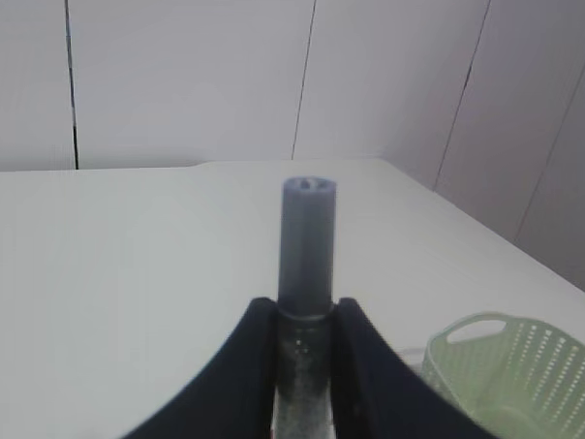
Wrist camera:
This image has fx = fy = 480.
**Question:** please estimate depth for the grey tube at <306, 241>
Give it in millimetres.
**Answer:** 101 mm.

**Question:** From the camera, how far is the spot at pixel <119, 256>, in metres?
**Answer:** 0.589 m.

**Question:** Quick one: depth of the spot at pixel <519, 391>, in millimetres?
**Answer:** 468 mm.

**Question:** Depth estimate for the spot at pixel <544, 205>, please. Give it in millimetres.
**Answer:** 1361 mm.

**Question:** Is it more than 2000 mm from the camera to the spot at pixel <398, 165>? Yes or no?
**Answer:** No.

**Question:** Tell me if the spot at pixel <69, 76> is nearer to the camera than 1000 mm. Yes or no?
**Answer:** Yes.

